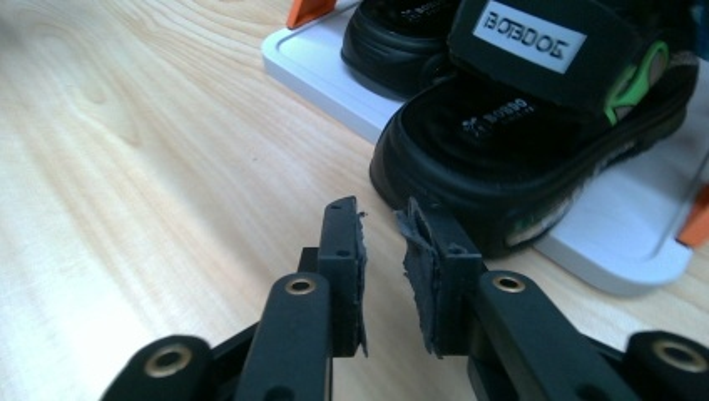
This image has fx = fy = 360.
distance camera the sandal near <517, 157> 126 mm
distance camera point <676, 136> 179 mm
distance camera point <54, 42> 251 mm
